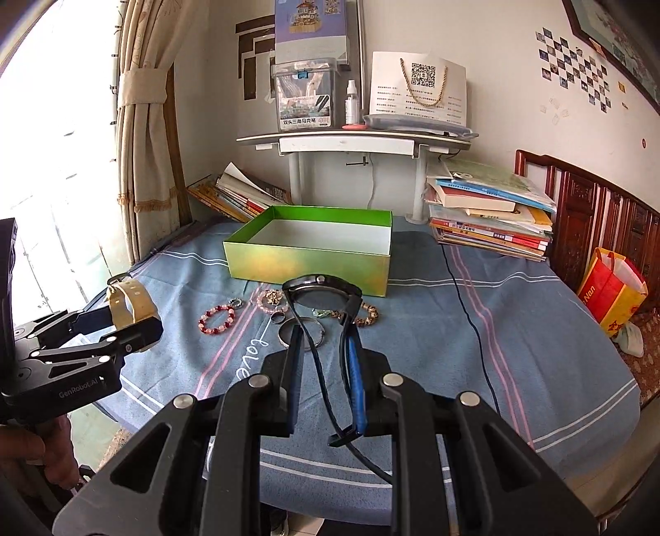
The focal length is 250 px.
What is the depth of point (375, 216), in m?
0.53
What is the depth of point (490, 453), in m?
0.04
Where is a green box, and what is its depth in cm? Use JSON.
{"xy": [276, 233], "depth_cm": 55.8}
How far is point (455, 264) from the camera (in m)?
0.45
